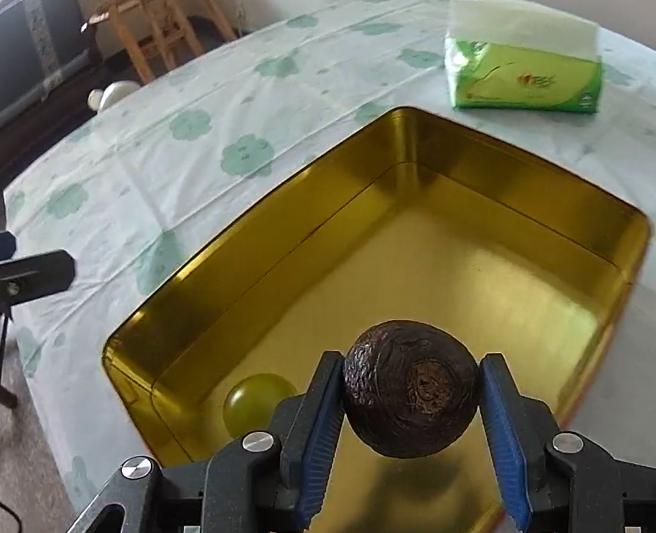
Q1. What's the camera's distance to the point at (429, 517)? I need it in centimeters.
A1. Somewhere near 15.2 cm.

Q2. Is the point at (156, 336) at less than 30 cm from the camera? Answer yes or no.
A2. yes

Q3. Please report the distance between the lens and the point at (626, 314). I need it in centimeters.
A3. That's 18.5 cm.

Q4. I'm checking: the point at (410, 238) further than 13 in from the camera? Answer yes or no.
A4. no

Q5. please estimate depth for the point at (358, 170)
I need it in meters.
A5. The depth is 0.259 m.

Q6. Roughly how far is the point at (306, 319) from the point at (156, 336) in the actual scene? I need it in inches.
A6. 3.2 in or so.

